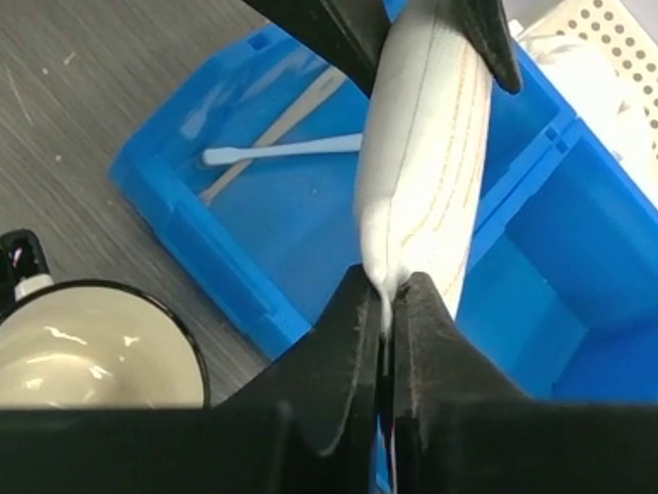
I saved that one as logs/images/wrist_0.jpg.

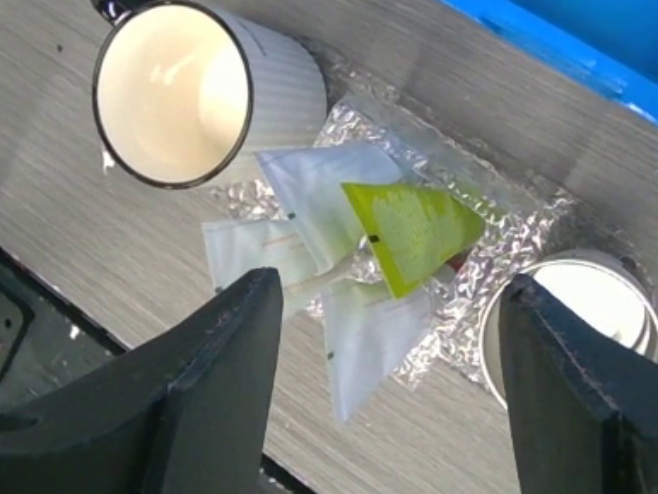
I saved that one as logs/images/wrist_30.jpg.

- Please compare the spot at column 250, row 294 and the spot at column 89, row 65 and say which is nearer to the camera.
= spot at column 250, row 294
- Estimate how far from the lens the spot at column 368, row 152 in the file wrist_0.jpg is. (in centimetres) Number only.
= 16.9
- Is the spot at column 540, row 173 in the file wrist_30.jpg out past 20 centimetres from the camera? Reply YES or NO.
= YES
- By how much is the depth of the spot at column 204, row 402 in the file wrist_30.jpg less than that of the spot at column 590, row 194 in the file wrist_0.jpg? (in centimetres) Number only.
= 39.2
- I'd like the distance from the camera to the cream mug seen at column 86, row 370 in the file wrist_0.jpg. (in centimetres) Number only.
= 31.4
